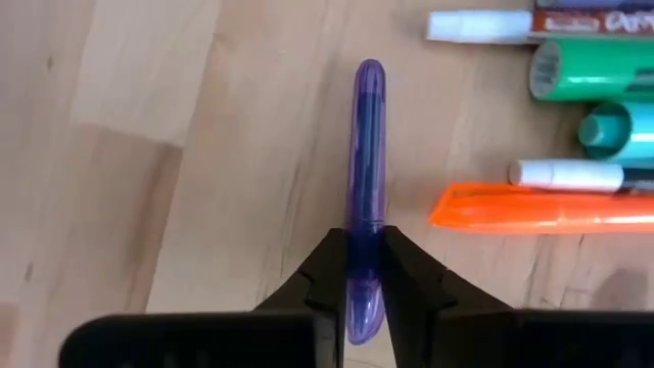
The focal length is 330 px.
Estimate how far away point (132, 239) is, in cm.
9.7
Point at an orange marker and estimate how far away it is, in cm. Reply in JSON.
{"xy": [488, 209], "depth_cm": 8.9}
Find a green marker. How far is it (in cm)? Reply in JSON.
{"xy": [585, 70], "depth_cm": 8.6}
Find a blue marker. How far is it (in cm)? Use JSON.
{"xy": [366, 182], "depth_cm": 9.1}
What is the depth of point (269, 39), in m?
0.092
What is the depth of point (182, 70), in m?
0.094
